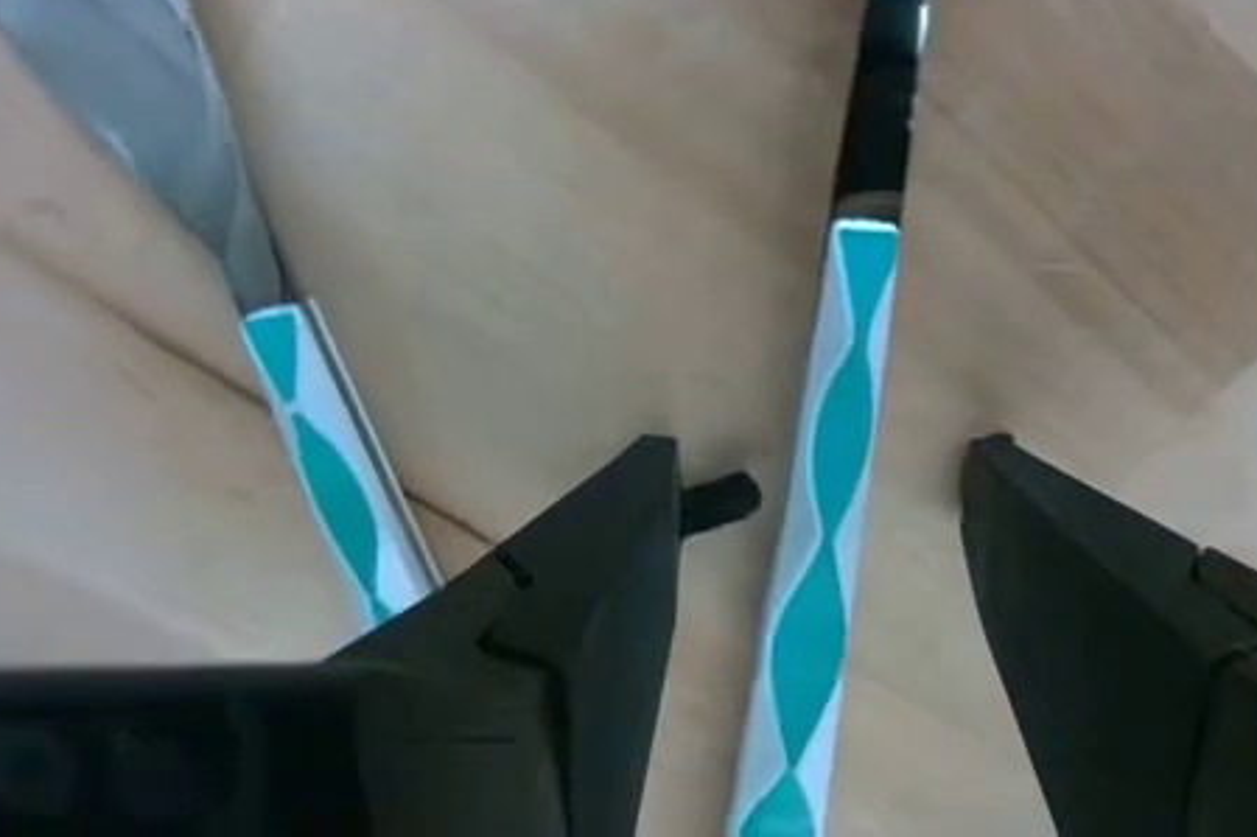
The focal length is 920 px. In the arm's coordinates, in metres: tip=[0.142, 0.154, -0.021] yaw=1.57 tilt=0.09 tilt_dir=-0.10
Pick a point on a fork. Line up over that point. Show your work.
Fork: at (852, 278)
Going straight down, the gripper lands at: (845, 488)
Error right in the picture ≈ -0.001 m
Error up in the picture ≈ 0.029 m
Picture right, in the arm's axes = (cos(yaw), sin(yaw)) = (cos(1.57), sin(1.57)) = (0.001, 1.000)
Picture up, in the arm's axes = (-sin(yaw), cos(yaw)) = (-1.000, 0.001)
Move = error right × picture right + error up × picture up = -0.001 × (0.001, 1.000) + 0.029 × (-1.000, 0.001) = (-0.029, -0.001) m
Target = tip + move = (0.142, 0.154) + (-0.029, -0.001) = (0.113, 0.153) m
Length of the move = √((-0.029)² + (-0.001)²) = 0.029 m
Already lined up (within 0.02 m)? 0.029 ≥ 0.02, so no
